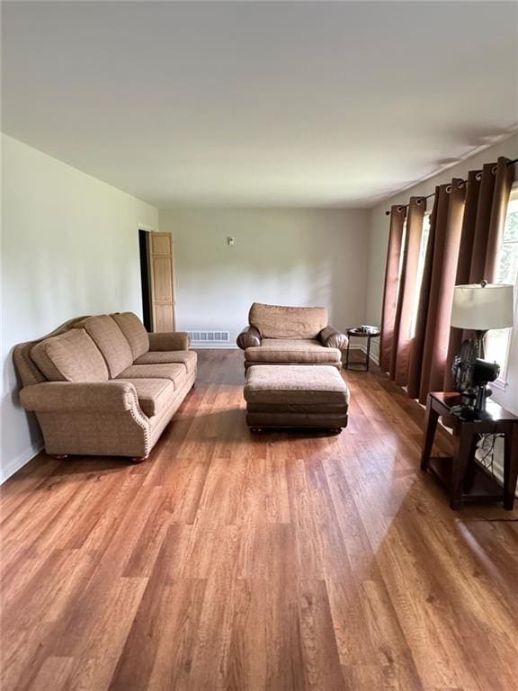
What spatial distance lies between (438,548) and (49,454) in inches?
108

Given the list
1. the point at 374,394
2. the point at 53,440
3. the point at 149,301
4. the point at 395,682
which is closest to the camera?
the point at 395,682

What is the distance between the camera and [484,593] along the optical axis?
5.90ft

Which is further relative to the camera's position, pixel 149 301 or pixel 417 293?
pixel 149 301

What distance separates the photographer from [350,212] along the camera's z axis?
6.51 metres

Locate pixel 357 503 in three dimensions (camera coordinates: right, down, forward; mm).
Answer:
(617, 990, 2451)

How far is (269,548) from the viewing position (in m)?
2.07

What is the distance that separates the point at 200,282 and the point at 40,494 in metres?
4.67

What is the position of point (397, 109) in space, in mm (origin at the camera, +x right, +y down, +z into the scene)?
(791, -1353, 2240)

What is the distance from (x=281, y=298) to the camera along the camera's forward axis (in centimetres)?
673

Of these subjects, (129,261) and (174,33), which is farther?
(129,261)

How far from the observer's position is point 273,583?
1842 millimetres

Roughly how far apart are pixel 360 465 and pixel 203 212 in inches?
200

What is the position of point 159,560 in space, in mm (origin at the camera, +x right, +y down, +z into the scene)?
(-503, 1090, 1979)

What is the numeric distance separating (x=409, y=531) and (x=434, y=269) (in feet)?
7.69

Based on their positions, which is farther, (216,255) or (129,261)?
(216,255)

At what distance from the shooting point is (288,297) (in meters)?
6.73

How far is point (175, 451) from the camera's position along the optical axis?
10.3 ft

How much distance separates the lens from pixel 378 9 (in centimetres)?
134

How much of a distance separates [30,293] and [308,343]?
3.13 m

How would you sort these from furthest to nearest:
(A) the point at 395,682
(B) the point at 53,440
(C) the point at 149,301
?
(C) the point at 149,301 > (B) the point at 53,440 > (A) the point at 395,682

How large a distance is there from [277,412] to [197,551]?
1493 millimetres

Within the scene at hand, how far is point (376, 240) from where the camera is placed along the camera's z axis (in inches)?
244
